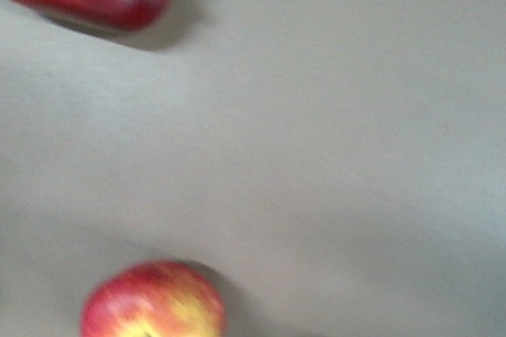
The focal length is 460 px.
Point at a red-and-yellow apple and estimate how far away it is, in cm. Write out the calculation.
Location: (153, 332)
Edge pixels: (80, 334), (222, 334)
Size in the image = 222 - 80 = 142 px
True size: about 7.0 cm
Distance from the camera = focal length * true size / size in the image = 460 * 7.0 / 142 = 22.7 cm
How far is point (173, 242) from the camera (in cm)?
27.3
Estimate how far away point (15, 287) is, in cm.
29.6
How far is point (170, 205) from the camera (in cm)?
26.9
